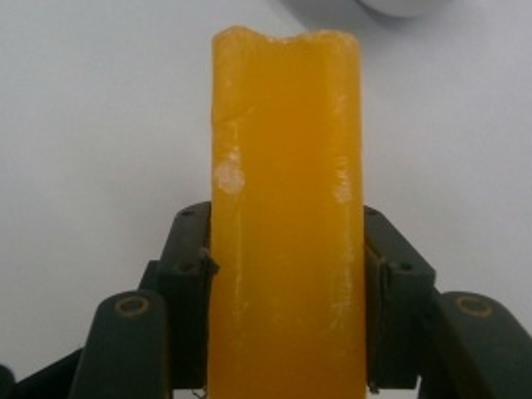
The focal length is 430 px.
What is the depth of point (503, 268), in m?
0.20
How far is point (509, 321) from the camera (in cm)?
6.6
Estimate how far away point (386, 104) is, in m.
0.22
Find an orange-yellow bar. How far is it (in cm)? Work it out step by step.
Location: (288, 378)
Opposite edges: (212, 237), (362, 237)
Apparent size = 362 - 212 = 150 px
True size ≈ 3.0 cm
Depth = focal length * true size / apparent size = 430 * 3.0 / 150 = 8.6 cm
